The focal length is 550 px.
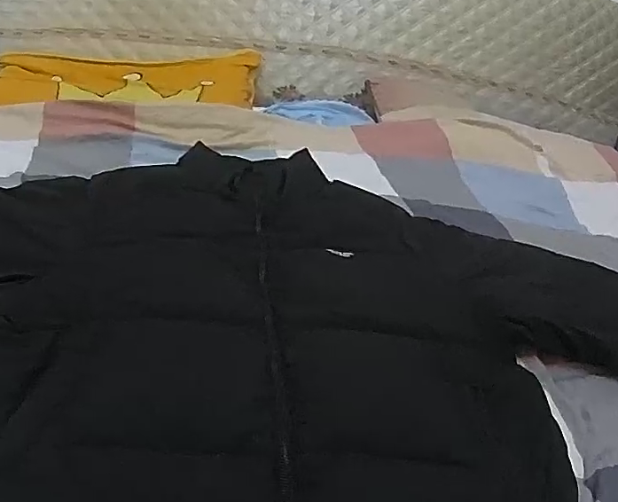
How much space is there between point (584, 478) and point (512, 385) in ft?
0.434

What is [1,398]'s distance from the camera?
0.379m

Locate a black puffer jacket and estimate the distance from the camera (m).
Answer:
(253, 374), 0.460 m

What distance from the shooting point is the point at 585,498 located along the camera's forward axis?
469 millimetres

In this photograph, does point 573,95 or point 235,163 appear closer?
point 235,163

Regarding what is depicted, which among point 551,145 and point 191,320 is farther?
point 551,145

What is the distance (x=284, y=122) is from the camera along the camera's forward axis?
1110mm

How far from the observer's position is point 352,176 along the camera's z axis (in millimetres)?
990

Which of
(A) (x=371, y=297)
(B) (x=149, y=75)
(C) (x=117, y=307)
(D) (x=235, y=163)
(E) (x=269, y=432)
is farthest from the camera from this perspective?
(B) (x=149, y=75)

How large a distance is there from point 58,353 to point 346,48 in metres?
1.105

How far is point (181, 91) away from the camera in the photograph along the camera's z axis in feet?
3.534

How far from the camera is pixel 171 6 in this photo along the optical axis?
1233 millimetres

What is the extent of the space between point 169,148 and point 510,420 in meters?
0.743

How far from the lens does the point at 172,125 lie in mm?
1003

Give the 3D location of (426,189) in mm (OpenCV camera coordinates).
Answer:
(219, -118, 999)

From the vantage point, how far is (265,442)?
0.391 meters

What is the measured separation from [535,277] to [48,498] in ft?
2.083

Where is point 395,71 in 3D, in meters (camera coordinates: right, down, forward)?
(0.239, -0.463, 1.348)
